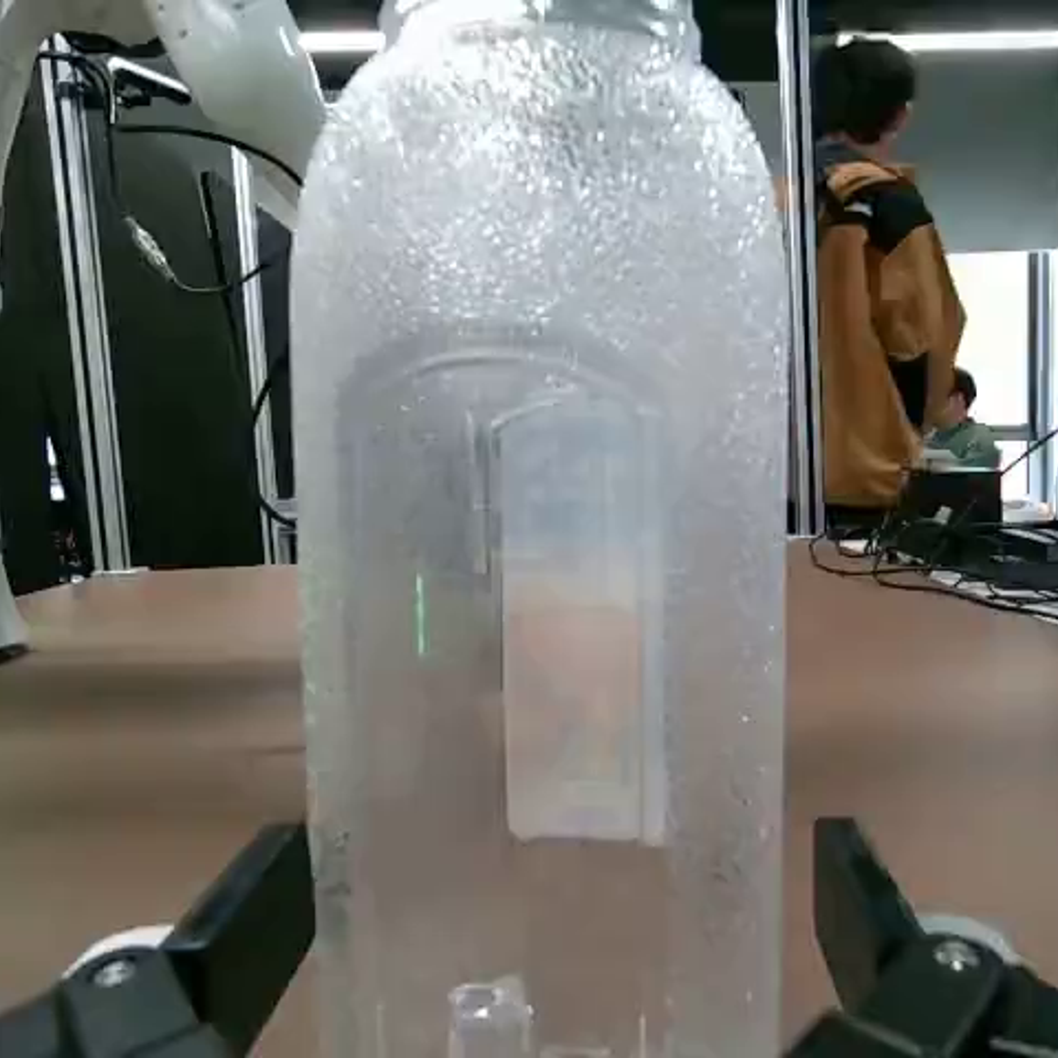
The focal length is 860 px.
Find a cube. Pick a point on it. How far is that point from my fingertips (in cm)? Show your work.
Where the fingertips would meet: pixel (571, 832), depth ≈ 15.6 cm
Cube: pixel (490, 1021), depth ≈ 13.2 cm
Ahead = object depth - fingertip depth = 13.2 - 15.6 = -2.4 cm
Right of the fingertips ≈ -1.1 cm
Down from the fingertips ≈ 2.1 cm
Straight-line distance = √(ahead² + right² + down²) = √((-2.4)² + (-1.1)² + 2.1²) = 3.4 cm
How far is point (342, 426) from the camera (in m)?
0.124
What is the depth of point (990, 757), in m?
0.436
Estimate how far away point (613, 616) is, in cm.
12.9
